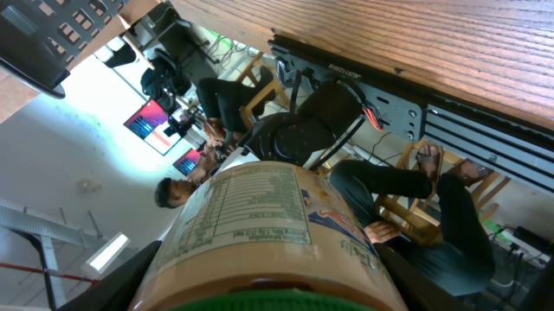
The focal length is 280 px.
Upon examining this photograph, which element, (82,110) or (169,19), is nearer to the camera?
(169,19)

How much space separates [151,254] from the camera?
88 mm

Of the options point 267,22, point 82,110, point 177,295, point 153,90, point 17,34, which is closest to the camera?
point 177,295

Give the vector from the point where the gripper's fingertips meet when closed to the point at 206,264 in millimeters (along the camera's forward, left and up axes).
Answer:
(-29, 16, 9)

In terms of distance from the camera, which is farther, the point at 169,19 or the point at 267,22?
the point at 169,19

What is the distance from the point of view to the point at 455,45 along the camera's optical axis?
225 mm

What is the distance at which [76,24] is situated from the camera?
31.3 cm

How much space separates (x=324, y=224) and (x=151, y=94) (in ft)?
11.004

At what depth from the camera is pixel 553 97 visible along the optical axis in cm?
20.0

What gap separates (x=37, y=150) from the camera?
126.34 inches

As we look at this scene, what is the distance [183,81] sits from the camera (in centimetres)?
318.5

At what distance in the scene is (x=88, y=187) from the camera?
351.2cm

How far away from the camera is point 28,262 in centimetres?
285.3

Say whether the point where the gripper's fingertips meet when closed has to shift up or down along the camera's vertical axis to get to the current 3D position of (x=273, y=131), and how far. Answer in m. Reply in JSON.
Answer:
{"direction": "up", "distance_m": 0.059}

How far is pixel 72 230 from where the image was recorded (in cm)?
338.2

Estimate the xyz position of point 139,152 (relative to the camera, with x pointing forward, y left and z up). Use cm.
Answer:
(363.0, 174.8, 2.3)

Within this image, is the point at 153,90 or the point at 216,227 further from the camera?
the point at 153,90

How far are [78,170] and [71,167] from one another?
83 mm

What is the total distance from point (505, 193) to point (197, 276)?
1.901 meters

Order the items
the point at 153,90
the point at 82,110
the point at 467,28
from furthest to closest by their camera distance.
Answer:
the point at 82,110, the point at 153,90, the point at 467,28

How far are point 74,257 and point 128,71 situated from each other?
7.591 feet

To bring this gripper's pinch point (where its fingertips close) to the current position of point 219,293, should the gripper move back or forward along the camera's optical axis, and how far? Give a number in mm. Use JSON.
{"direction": "back", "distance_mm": 34}

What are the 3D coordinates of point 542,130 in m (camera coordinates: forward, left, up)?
(0.222, -0.214, 0.019)

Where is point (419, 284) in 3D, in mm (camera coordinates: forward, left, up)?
(73, -38, -34)

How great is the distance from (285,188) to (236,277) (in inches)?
1.40

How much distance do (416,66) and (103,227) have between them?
4235 millimetres

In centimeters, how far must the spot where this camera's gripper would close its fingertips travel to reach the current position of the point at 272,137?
21.9
